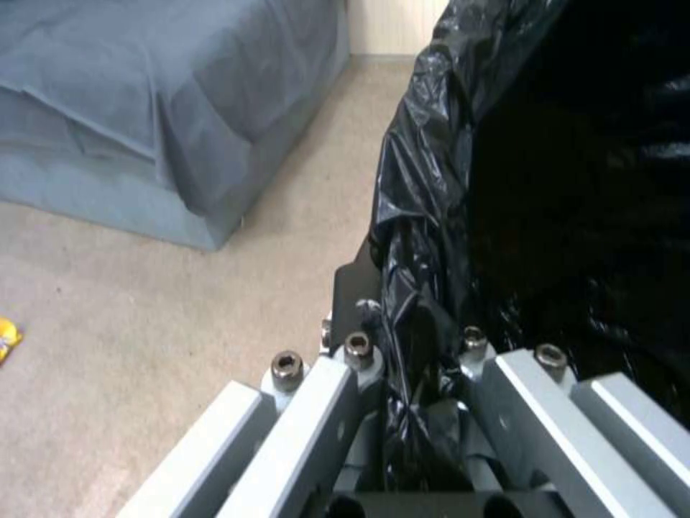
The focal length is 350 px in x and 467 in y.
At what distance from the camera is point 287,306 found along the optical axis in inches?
23.83

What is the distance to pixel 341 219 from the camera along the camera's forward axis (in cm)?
71.4

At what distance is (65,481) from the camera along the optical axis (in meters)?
0.484

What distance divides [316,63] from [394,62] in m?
0.340

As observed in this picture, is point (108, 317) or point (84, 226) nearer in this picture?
point (108, 317)

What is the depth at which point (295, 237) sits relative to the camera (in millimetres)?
704

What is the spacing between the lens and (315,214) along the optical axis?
2.418ft

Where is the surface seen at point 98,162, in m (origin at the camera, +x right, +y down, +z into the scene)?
(-0.479, -0.147, 0.679)

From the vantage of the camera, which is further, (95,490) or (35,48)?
(35,48)

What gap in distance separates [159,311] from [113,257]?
8.26 inches

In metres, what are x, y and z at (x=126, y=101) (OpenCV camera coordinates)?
(-0.335, -0.186, 0.537)

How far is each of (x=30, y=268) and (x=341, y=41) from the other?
0.905m

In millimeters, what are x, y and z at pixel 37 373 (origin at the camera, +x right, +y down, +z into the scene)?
(-532, 142, 605)

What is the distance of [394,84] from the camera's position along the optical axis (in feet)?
3.340

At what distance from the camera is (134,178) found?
2.164 feet

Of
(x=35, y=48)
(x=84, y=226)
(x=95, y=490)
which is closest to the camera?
(x=95, y=490)

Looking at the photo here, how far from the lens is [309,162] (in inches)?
33.44

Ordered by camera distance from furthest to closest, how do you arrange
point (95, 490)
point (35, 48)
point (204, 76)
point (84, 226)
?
point (84, 226), point (35, 48), point (204, 76), point (95, 490)

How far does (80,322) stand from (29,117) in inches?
11.71

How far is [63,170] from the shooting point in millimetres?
748

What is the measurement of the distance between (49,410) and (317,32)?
783mm

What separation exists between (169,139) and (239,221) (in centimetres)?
23.5

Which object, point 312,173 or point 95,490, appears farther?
point 312,173
